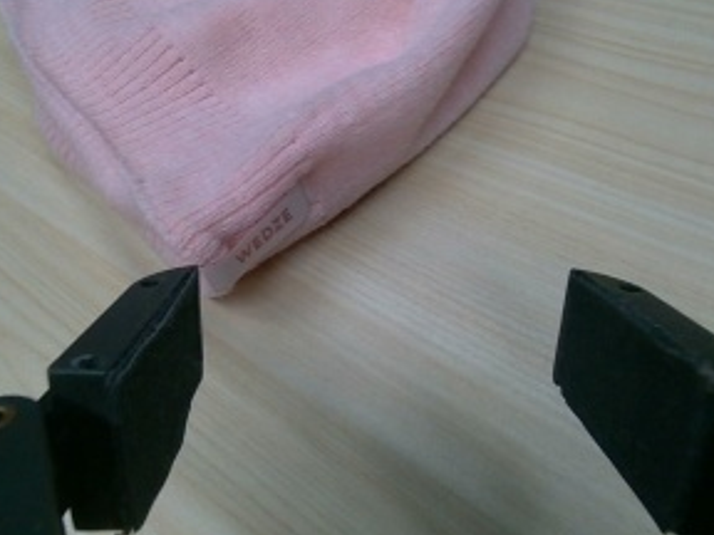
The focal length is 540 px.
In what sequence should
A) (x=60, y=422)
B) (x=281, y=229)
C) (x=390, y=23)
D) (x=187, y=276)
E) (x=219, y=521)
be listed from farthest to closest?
(x=390, y=23) > (x=281, y=229) > (x=219, y=521) > (x=187, y=276) > (x=60, y=422)

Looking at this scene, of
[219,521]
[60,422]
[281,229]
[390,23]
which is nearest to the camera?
[60,422]

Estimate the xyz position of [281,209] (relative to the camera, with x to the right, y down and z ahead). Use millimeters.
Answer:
(-21, -16, 150)

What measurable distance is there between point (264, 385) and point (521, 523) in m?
0.071

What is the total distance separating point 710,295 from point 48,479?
6.07 inches

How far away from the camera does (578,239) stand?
158 millimetres

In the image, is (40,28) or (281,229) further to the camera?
(40,28)

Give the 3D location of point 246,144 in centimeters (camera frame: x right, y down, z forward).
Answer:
(-3.1, -3.5, 15.0)

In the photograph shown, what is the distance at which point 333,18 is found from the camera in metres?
0.182

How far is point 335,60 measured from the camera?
0.178 m

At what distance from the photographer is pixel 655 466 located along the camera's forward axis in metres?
0.077

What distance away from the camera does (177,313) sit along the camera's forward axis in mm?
84

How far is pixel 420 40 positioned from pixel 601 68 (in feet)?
0.229

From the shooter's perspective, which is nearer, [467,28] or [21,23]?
[467,28]

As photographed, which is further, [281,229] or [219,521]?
[281,229]

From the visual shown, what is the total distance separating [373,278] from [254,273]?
0.037m

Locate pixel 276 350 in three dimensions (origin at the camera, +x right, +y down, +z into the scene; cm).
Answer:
(-2.3, 2.3, 15.0)

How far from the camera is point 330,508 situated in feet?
0.423

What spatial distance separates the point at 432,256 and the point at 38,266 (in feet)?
0.425

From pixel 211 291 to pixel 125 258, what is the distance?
0.040 meters

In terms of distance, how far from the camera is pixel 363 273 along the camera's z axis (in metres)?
0.160

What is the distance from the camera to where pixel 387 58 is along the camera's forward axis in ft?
0.575

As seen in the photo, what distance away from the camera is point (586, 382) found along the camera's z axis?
0.305 ft
